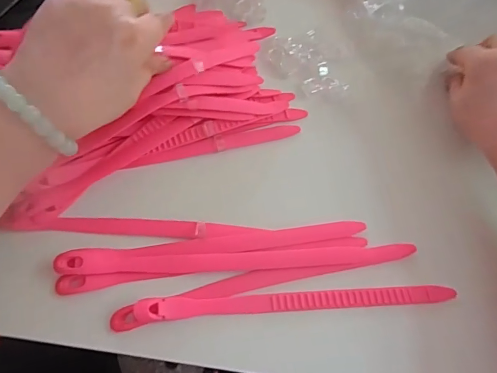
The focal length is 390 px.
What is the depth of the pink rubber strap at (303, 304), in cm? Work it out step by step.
Endpoints: (109, 319), (452, 289)
Real size ≈ 23.7 cm
Size in the image = sqrt((452 - 109)^2 + (319 - 289)^2) = 344 px
Depth = focal length * real size / size in the image = 390 * 23.7 / 344 = 26.9 cm
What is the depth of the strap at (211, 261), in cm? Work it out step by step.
Endpoints: (53, 266), (407, 256)
Real size ≈ 25.8 cm
Size in the image = sqrt((407 - 53)^2 + (266 - 256)^2) = 354 px
Depth = focal length * real size / size in the image = 390 * 25.8 / 354 = 28.4 cm
